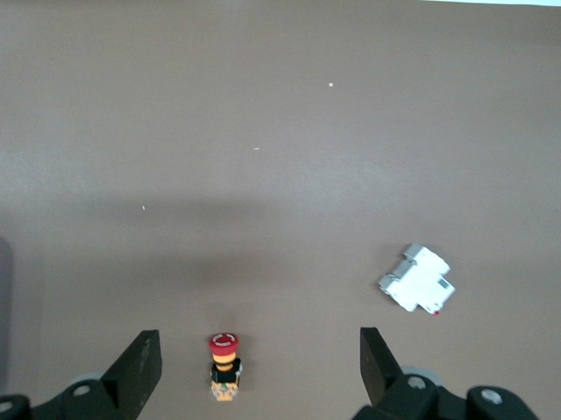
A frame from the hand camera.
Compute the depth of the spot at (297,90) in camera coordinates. about 43.9 cm
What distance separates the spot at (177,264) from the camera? about 44.8 cm
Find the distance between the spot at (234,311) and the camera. about 45.3 cm
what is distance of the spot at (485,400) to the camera about 9.4 cm
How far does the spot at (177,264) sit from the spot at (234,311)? about 9.8 cm
